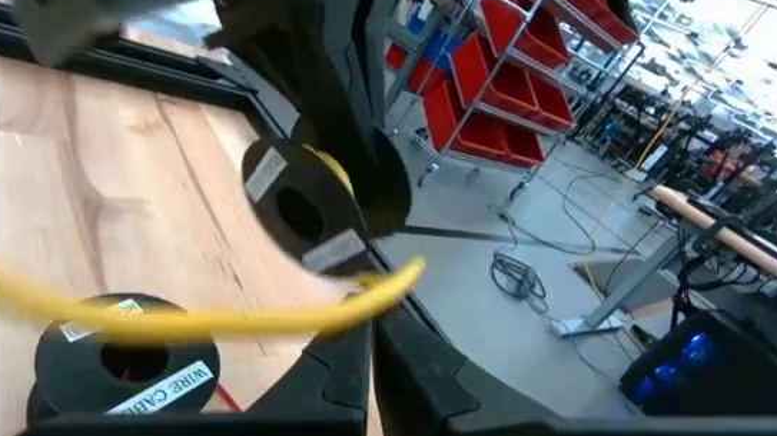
Say how far the tool tip is from the small black round spool at (301, 199).

about 0.079 metres

